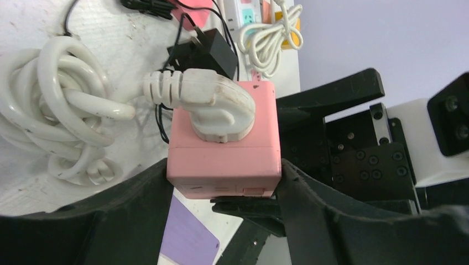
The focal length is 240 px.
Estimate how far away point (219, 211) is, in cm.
15.9
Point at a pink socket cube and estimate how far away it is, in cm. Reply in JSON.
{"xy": [215, 169], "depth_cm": 12.0}
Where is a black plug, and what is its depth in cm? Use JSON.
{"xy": [206, 52], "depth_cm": 23.2}
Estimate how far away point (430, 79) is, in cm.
60.4
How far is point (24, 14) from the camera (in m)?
0.15
